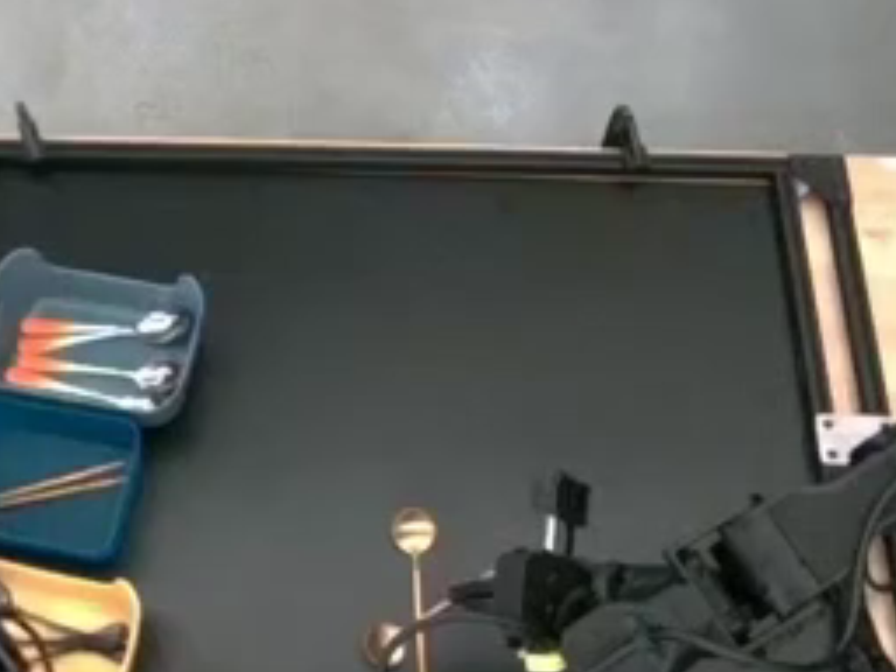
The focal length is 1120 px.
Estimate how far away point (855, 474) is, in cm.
66.3
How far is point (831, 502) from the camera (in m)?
0.662
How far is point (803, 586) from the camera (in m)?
0.652
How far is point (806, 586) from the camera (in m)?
0.652
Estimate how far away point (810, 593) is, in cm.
65.0
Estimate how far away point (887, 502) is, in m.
0.654
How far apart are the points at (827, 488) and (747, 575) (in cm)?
7.1
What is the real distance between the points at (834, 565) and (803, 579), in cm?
2.0
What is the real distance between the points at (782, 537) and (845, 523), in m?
0.037
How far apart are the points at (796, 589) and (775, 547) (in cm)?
2.6
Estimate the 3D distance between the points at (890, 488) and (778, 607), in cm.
9.6
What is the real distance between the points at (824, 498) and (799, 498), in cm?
1.4
